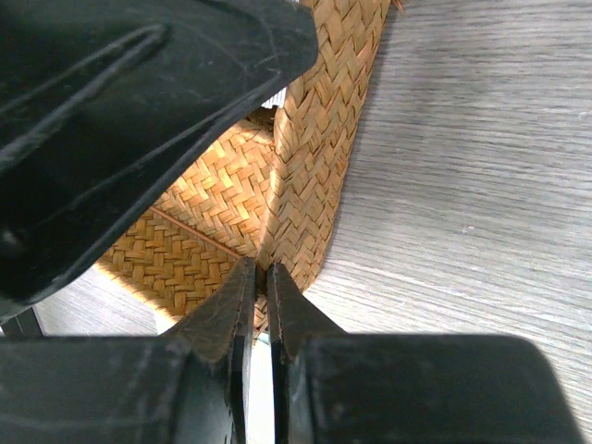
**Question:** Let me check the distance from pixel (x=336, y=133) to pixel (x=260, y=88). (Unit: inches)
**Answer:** 2.5 inches

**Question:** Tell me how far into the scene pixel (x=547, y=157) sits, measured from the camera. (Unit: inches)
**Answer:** 5.5 inches

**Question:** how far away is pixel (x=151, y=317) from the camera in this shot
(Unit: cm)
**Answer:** 31.4 centimetres

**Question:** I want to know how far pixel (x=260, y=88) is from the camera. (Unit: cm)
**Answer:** 8.5 centimetres

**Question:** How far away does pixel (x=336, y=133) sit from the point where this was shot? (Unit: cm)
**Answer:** 14.3 centimetres

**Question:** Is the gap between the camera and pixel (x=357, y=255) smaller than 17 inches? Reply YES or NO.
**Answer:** YES

